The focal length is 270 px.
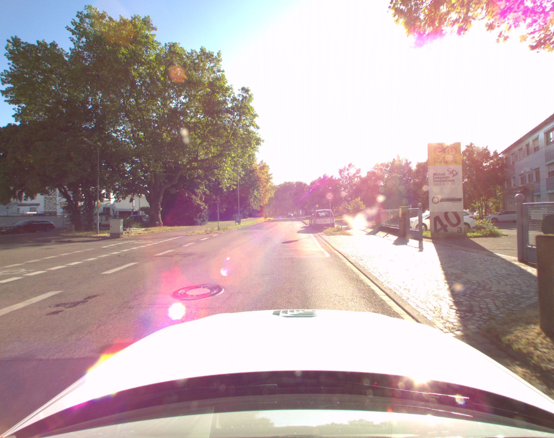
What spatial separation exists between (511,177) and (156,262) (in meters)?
49.8

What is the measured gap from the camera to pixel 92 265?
8675 millimetres

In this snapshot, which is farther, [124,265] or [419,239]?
[419,239]

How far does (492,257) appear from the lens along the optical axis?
722 centimetres

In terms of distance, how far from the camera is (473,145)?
43371 mm

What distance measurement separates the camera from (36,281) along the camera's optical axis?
22.0 ft

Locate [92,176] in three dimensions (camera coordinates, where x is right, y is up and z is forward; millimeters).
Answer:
(-13502, 3078, 20368)

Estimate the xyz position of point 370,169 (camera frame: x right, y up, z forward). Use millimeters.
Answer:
(19029, 10003, 53395)

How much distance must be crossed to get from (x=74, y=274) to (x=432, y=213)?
15.4 m

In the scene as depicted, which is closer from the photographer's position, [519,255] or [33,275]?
[519,255]

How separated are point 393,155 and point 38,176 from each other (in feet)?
162

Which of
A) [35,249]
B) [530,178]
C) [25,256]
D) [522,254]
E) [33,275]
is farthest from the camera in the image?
[530,178]

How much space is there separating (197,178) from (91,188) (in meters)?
12.8

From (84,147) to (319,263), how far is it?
69.4 feet

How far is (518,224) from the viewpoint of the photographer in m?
6.82

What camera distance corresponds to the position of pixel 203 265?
26.0ft

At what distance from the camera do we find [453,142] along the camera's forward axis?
13966mm

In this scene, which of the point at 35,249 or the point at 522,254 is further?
the point at 35,249

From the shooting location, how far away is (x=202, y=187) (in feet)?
121

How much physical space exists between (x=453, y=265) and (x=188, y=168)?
33.3 meters

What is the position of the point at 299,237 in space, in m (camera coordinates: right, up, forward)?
(1.36, -1.05, 15.51)

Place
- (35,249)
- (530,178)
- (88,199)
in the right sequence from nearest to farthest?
(35,249) < (88,199) < (530,178)

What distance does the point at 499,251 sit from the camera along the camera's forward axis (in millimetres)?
8448
